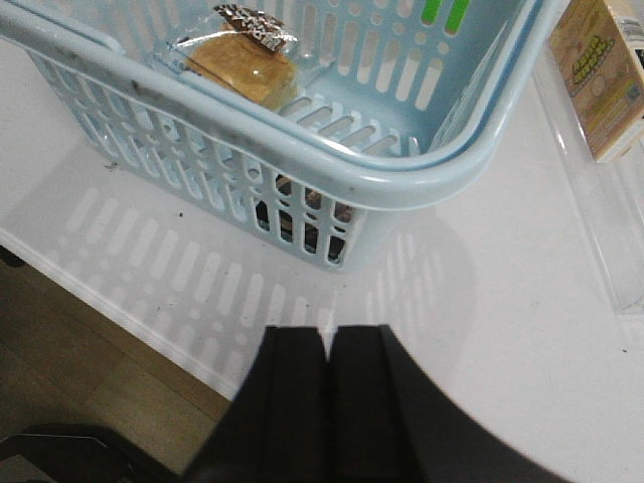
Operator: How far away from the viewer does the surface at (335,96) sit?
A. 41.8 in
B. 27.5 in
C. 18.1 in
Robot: C
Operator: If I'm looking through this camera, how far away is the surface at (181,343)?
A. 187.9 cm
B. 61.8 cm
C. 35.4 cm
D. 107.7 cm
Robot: C
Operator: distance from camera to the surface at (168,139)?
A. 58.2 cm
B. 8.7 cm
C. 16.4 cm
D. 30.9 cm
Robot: D
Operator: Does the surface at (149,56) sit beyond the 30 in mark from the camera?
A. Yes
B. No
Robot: B
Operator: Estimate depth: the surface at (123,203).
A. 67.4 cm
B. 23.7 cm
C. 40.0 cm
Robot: C
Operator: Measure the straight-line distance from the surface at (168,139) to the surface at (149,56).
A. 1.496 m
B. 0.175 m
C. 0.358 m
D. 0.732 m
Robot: B
